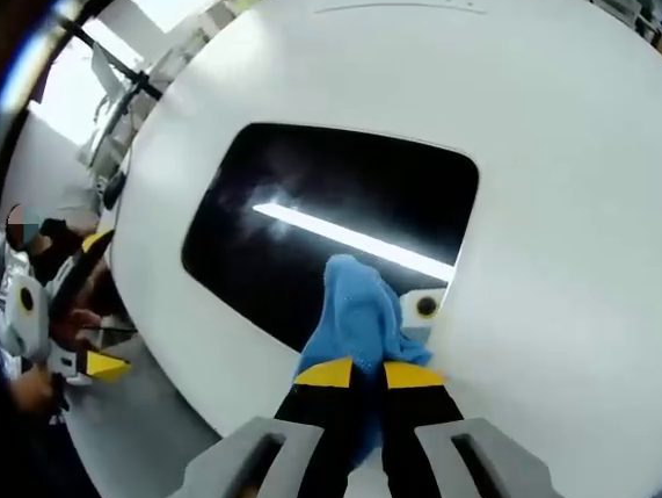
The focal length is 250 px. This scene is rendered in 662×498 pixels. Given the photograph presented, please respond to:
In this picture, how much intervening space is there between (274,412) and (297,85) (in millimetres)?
307

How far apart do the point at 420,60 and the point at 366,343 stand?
0.804ft

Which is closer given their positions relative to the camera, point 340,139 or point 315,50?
point 340,139

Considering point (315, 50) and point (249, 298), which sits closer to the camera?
point (249, 298)

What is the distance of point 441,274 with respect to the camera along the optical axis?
126 mm

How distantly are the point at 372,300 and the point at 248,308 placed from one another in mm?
103

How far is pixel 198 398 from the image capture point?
181 millimetres

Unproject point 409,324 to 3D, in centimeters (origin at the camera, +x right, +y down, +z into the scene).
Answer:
(4.3, 4.2, 12.5)

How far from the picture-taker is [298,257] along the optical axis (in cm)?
16.3

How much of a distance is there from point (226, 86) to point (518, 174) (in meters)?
0.390

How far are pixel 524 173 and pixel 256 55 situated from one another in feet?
1.330

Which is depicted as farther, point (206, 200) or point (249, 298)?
point (206, 200)

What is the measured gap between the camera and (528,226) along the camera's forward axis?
115 mm

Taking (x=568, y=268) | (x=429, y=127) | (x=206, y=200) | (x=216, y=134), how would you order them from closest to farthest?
(x=568, y=268), (x=429, y=127), (x=206, y=200), (x=216, y=134)

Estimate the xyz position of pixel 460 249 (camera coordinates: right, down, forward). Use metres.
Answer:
(0.075, 0.000, 0.127)

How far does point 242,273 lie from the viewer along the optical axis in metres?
0.179

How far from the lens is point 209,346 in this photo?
0.185 m

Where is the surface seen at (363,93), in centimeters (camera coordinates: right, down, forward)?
(2.5, -13.8, 18.5)

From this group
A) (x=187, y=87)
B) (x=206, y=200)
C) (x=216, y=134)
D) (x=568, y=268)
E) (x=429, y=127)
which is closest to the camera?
(x=568, y=268)

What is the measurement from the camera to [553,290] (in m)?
0.101

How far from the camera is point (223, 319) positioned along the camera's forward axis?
18.4cm

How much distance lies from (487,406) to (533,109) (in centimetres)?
22.5

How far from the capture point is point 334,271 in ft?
0.403
